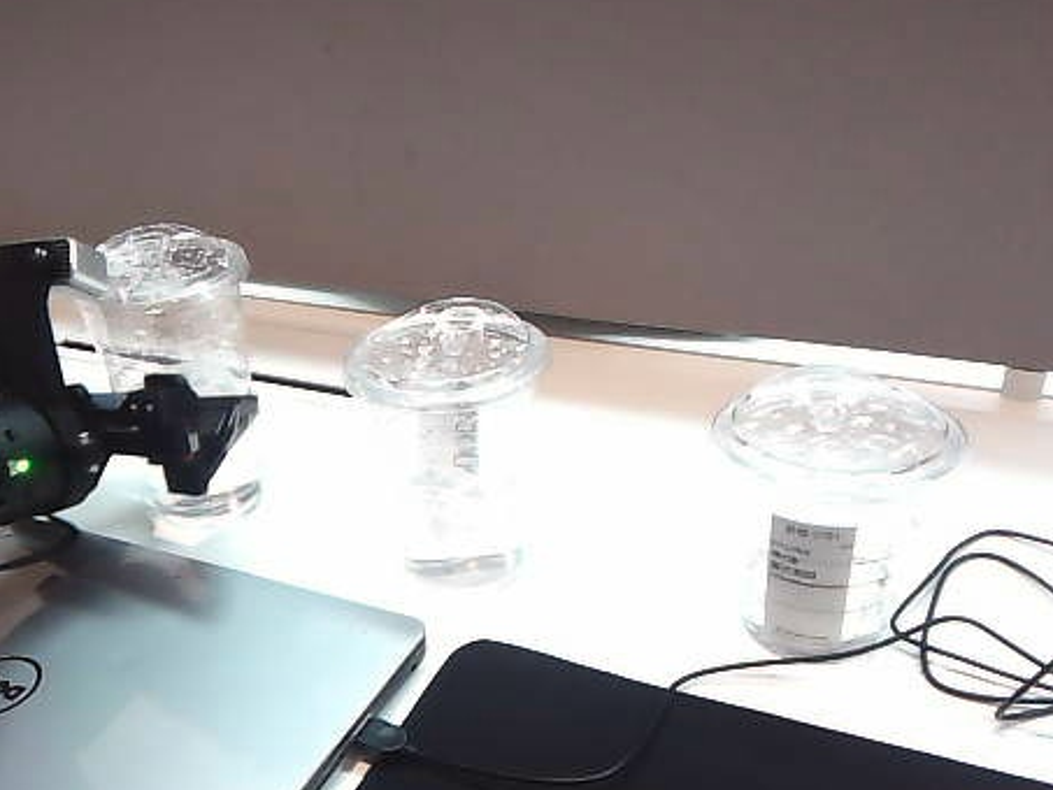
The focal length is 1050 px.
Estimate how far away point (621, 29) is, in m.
0.639
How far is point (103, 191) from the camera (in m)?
0.925
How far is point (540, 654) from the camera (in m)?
0.484
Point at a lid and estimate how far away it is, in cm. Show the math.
Pixel: (463, 349)
Opposite edges: (350, 359), (547, 345)
Size in the image = √((547 − 350)² + (359 − 345)²) = 197 px
Real size ≈ 9.2 cm
Distance from the camera = focal length × real size / size in the image = 1050 × 9.2 / 197 = 49.0 cm
